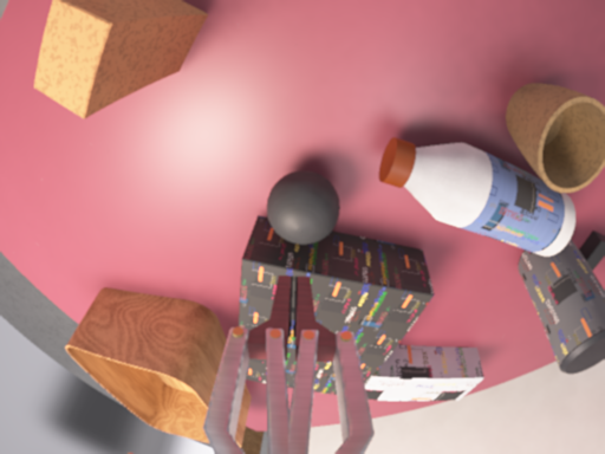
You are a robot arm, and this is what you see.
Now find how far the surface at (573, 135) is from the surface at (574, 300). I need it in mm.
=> 125
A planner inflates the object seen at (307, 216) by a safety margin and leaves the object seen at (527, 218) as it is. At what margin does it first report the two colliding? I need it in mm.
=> 31
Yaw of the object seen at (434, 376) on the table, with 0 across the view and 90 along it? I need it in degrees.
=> 5
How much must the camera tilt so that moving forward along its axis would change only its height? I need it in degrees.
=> 38
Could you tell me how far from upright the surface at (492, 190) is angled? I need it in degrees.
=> 60
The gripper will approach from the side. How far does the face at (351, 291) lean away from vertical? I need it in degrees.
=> 90
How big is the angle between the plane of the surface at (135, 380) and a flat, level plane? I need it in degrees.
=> 90
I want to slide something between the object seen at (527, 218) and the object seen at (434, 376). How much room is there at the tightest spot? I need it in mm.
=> 195
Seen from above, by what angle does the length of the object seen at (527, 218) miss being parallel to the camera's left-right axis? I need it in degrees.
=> 14
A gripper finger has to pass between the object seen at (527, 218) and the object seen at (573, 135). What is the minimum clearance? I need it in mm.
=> 8
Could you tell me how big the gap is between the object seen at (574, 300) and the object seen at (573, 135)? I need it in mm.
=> 87
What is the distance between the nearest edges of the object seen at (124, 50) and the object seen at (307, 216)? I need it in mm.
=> 105
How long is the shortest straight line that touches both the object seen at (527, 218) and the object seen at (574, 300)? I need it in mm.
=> 23
